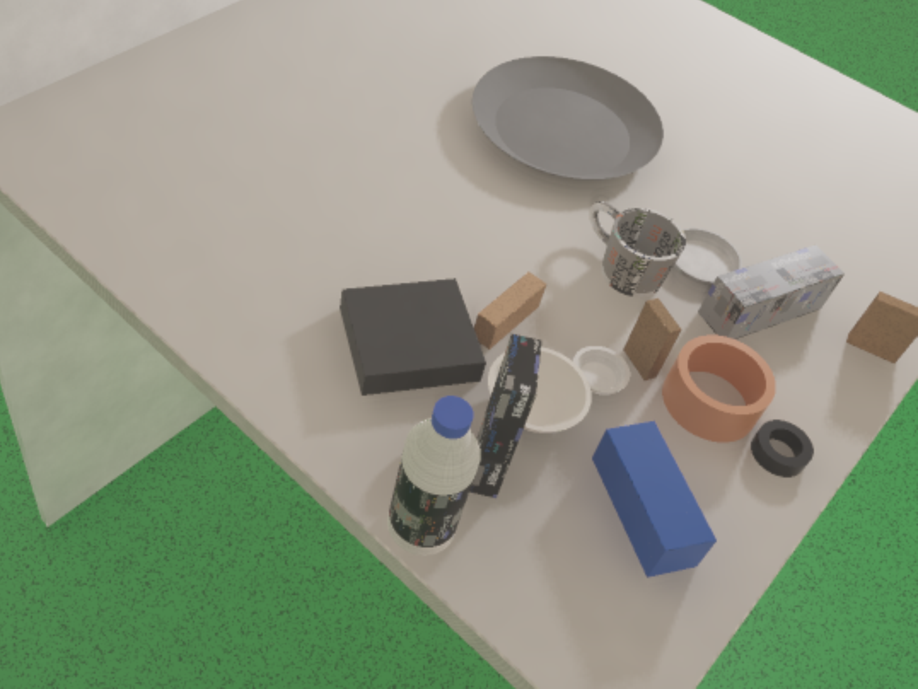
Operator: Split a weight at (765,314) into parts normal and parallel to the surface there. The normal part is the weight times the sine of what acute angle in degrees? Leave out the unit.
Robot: 0
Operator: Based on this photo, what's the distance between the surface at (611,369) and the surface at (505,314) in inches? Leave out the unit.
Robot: 4.8
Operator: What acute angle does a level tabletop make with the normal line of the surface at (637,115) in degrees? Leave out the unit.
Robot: 55
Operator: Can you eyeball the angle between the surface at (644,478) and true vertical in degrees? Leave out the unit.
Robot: 90
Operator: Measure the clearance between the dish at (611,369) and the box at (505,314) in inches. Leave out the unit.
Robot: 2.7
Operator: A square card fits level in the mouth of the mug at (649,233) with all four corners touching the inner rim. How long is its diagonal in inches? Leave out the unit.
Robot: 2.7
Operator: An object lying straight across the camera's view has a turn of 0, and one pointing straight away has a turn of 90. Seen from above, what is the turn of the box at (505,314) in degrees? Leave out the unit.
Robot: 50
